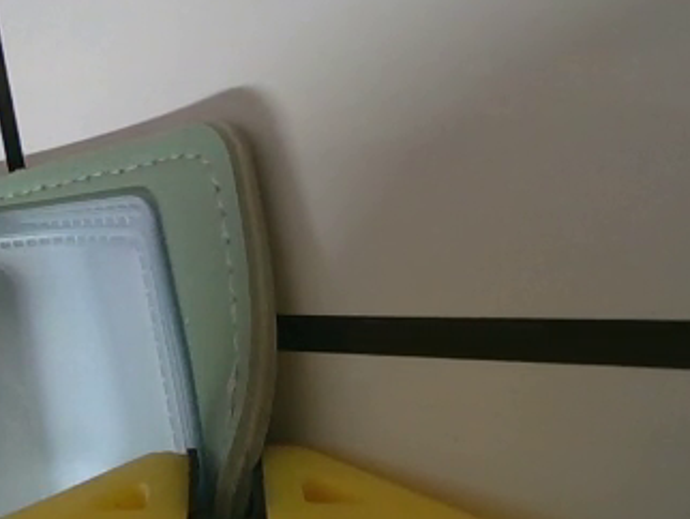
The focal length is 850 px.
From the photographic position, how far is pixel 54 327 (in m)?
0.102

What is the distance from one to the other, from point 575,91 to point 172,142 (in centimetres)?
4.2

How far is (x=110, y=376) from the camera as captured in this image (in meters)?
0.100

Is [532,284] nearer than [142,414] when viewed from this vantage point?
Yes

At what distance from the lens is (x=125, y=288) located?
96 millimetres

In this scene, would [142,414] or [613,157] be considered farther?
[142,414]

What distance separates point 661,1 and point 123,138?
60mm

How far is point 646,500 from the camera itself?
76mm

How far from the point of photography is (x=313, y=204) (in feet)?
0.283

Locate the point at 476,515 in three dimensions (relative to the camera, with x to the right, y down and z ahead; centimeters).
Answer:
(1.2, 2.4, 8.5)

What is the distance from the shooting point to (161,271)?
9.3 centimetres

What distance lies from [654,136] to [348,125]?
27 millimetres

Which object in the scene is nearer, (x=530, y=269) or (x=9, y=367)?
(x=530, y=269)

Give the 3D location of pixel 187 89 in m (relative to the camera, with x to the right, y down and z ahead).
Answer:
(-0.017, -0.019, 0.091)

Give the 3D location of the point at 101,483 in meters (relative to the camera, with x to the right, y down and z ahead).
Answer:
(-0.024, 0.022, 0.081)

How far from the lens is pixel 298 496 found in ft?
0.263

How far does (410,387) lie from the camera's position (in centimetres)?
8.5

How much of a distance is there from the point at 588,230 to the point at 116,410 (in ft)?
0.192

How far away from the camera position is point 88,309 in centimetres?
9.9
